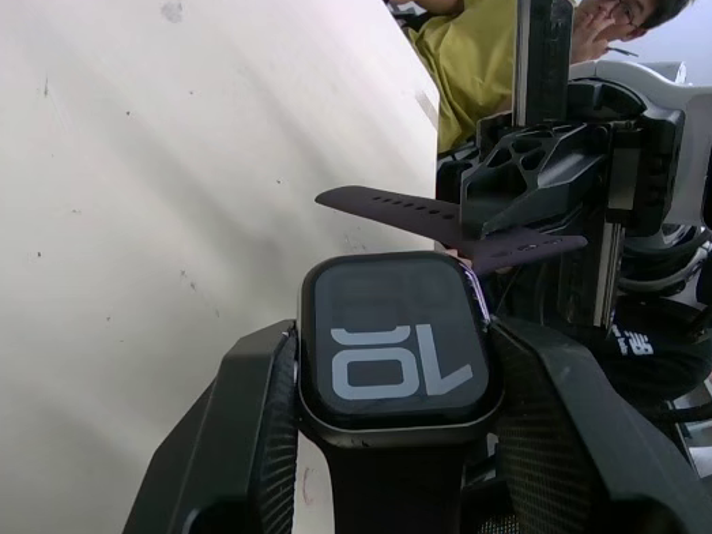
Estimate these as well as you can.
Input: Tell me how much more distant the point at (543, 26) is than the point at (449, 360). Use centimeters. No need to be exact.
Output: approx. 7 cm
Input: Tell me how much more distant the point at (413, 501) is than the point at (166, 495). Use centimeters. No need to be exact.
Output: approx. 3 cm
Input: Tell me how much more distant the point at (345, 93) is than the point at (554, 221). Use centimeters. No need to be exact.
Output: approx. 21 cm
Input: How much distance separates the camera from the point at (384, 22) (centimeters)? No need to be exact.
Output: approx. 56 cm
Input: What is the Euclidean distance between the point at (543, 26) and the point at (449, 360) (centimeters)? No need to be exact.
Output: approx. 12 cm
